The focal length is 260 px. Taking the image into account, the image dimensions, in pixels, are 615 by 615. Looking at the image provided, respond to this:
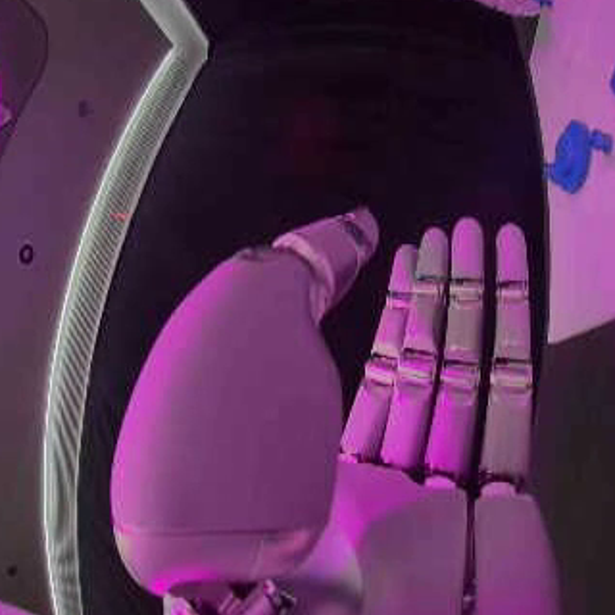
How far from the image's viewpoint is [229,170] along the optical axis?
1009 mm

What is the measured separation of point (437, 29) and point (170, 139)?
1.427m

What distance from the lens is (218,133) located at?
3.609ft

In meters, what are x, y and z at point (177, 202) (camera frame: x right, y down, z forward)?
(-0.621, -0.396, 1.128)

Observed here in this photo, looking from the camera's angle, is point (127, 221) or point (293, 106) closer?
point (293, 106)

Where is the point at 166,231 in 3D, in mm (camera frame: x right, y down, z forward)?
(-674, -287, 1129)

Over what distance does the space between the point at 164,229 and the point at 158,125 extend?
26.07 inches

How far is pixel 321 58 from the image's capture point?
0.923 metres

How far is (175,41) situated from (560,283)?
2050 millimetres

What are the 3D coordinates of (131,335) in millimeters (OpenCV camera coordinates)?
(-872, 108, 1133)

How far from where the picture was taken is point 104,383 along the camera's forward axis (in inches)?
47.18

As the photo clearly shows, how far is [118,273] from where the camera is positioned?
128.4 centimetres

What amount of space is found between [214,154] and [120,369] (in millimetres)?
972

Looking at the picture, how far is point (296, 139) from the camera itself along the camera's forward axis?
888 mm

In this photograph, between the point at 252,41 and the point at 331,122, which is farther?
the point at 252,41

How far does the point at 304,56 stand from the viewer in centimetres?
96.9

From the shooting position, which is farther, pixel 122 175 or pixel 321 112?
pixel 122 175

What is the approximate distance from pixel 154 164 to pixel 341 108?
3.755ft

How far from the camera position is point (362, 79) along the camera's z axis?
0.809 metres

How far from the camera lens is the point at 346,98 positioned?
2.685ft

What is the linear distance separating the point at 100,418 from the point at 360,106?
1.758 metres
